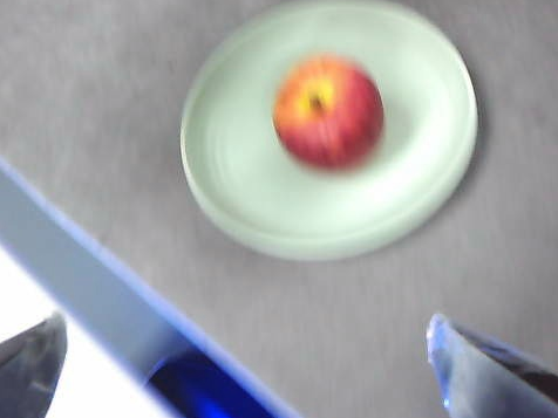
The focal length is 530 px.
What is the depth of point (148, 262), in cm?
38.4
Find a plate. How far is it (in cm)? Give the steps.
Location: (243, 183)
Endpoints: (181, 128), (477, 128)
Size in the image = 477 - 181 = 296 px
Real size ≈ 20.3 cm
Depth = focal length * real size / size in the image = 530 * 20.3 / 296 = 36.3 cm
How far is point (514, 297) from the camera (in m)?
0.315
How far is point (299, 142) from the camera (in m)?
0.332
